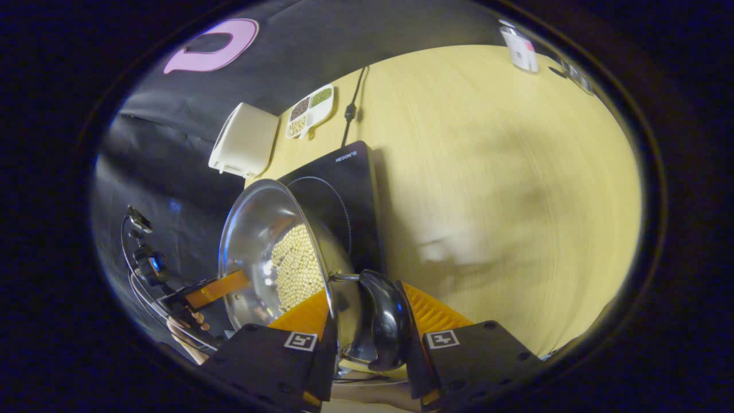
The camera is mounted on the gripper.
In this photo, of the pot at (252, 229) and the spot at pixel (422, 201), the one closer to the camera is the spot at pixel (422, 201).
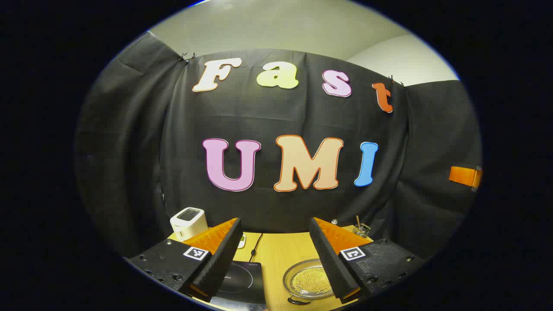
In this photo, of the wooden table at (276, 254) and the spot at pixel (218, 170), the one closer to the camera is the wooden table at (276, 254).
